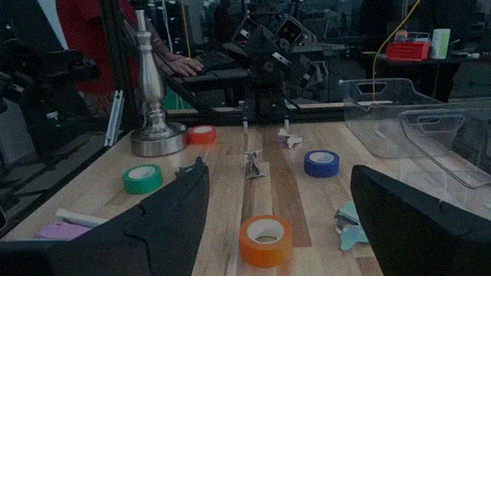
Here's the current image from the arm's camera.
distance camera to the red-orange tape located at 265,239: 13.6 in
